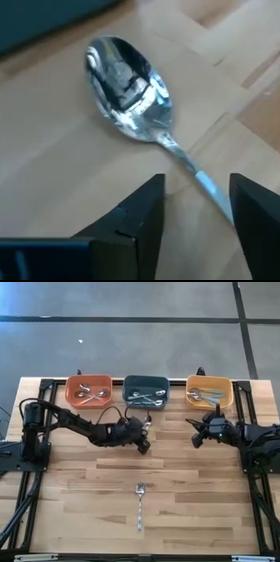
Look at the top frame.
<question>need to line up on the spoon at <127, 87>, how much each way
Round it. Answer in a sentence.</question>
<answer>For the TCP to aim directly at the spoon at <127, 87>, the required in-plane correction is 3 cm to the left and 4 cm up.</answer>
